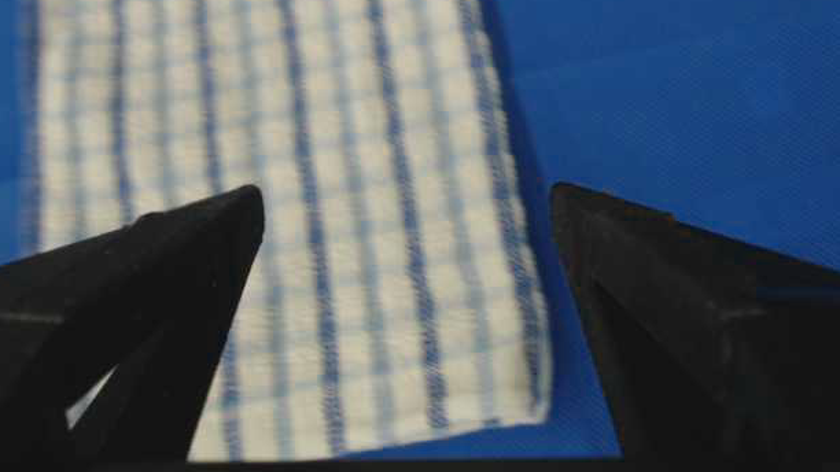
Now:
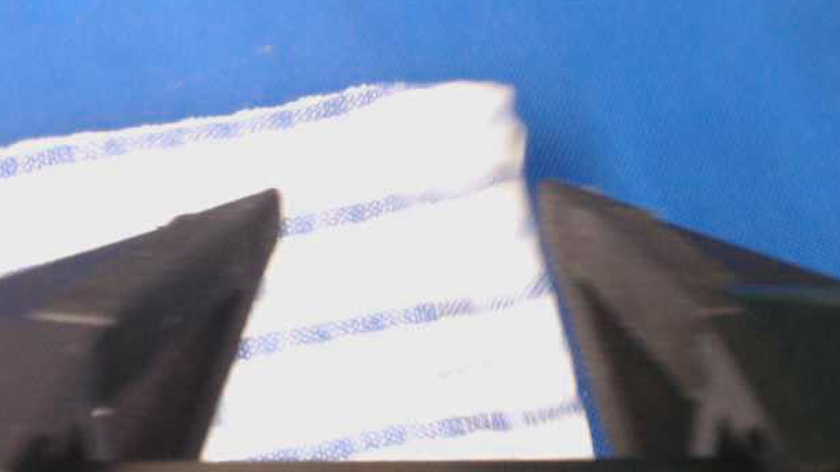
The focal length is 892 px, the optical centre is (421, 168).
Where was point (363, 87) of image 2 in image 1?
out of view
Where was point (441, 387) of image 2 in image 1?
out of view
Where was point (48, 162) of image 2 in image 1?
out of view
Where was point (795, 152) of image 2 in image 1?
out of view
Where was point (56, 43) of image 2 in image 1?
out of view
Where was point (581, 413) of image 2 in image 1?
out of view
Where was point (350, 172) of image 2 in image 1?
out of view
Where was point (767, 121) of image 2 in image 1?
out of view
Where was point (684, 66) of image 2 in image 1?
out of view
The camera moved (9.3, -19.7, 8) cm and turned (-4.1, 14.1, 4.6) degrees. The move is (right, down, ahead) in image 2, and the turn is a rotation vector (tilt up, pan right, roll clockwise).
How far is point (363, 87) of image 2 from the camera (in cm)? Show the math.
In image 1: out of view, so can't triangulate
Depth by eye ≈ 23.4 cm
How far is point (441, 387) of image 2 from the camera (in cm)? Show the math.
In image 1: out of view, so can't triangulate
Depth by eye ≈ 21.4 cm
